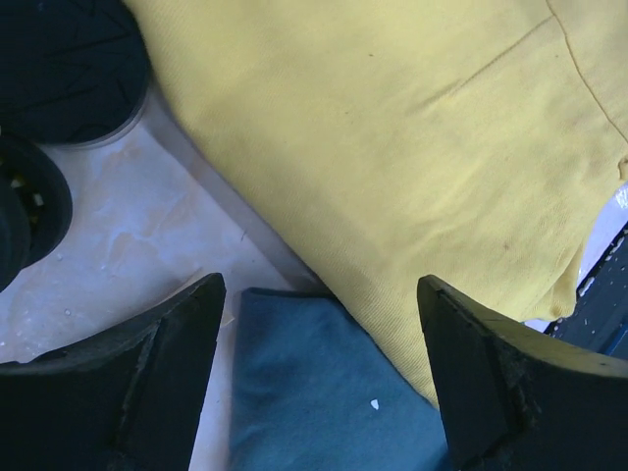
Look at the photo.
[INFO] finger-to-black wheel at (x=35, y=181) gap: 111 mm
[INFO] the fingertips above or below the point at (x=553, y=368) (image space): above
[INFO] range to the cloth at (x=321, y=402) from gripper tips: 76 mm
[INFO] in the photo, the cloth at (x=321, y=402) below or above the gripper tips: below
